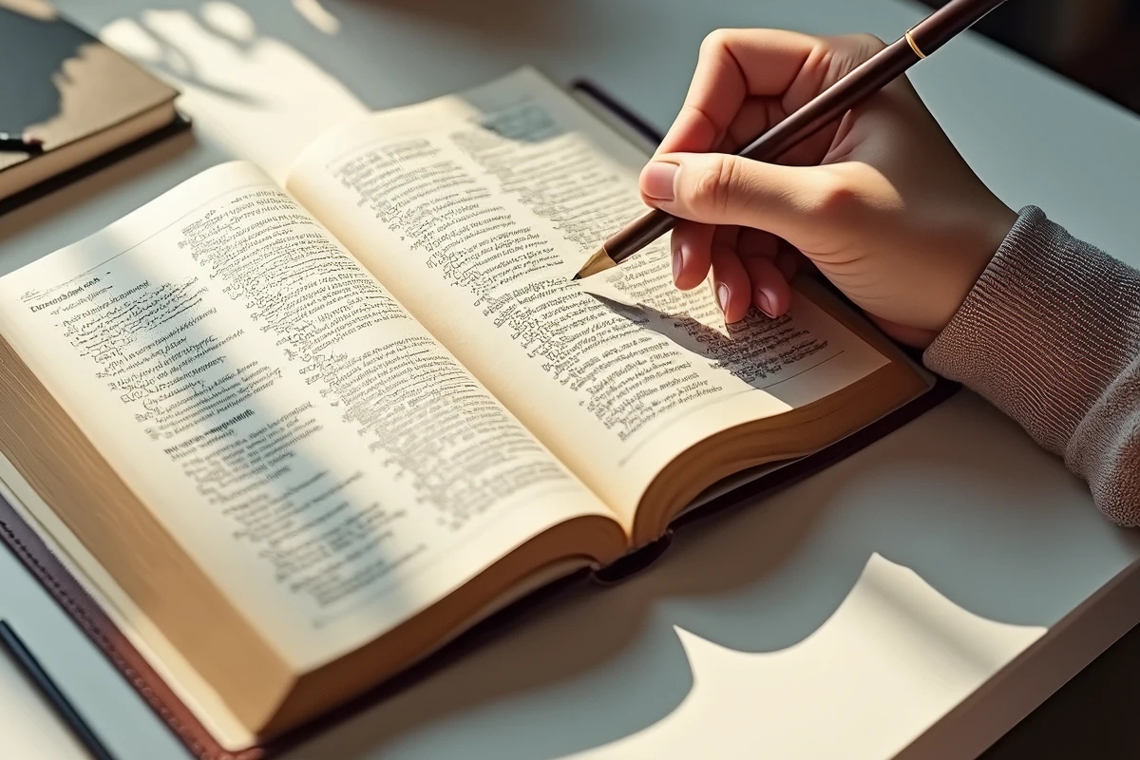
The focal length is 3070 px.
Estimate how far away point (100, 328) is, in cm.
77.1
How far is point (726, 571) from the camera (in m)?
0.74
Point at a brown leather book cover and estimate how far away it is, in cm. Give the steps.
Position in the image: (154, 679)
Opposite edges: (29, 570), (948, 391)
Size in pixels = sqrt((948 - 29)**2 + (570 - 391)**2) = 936 px
True size ~ 22.4 cm
Distance from the camera = focal length * true size / size in pixels = 3070 * 22.4 / 936 = 73.5 cm
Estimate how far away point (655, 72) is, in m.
0.90
